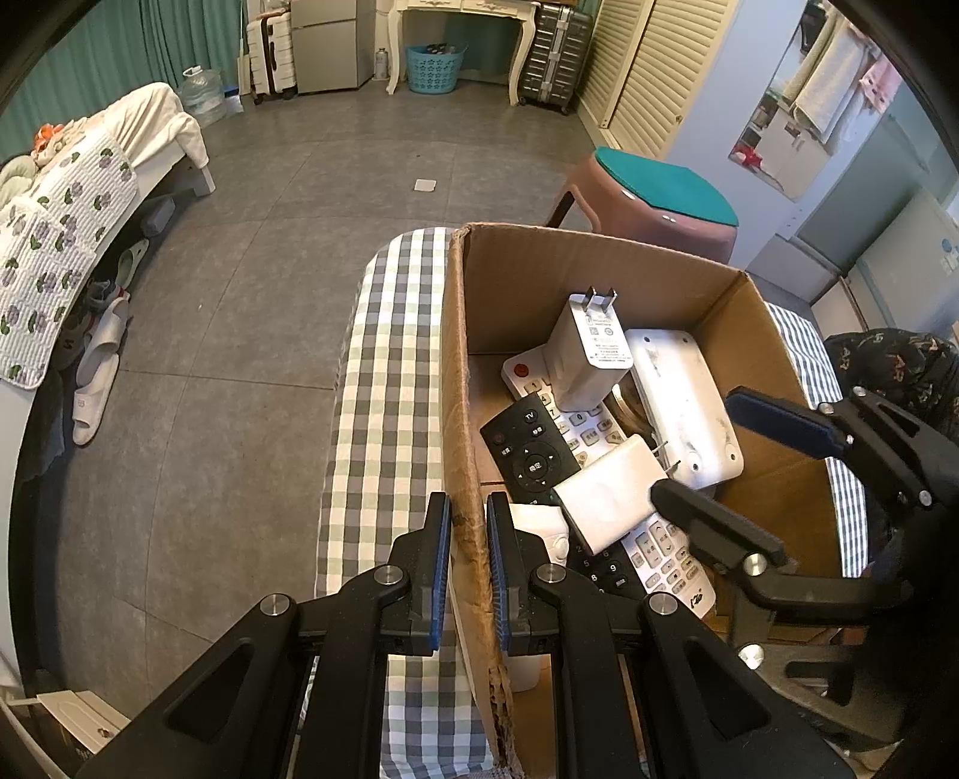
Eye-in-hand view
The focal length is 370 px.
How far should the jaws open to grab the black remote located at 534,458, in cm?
4.1 cm.
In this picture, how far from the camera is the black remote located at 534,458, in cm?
19.7 cm.
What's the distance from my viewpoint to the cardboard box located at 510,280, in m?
0.178 m.
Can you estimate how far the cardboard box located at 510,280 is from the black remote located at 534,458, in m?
0.095 m.
